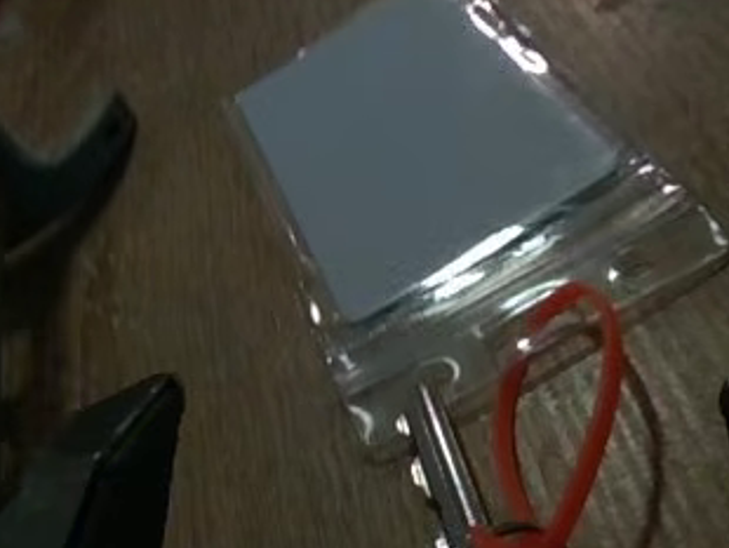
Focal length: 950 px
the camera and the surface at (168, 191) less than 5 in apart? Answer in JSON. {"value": false}
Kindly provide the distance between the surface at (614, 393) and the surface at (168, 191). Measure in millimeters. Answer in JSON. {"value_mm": 117}
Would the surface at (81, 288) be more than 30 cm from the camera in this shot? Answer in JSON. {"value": false}
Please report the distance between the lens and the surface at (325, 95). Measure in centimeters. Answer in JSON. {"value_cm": 20.2}
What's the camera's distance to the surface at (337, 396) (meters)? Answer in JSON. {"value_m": 0.149}
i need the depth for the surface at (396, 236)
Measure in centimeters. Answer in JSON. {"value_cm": 16.5}
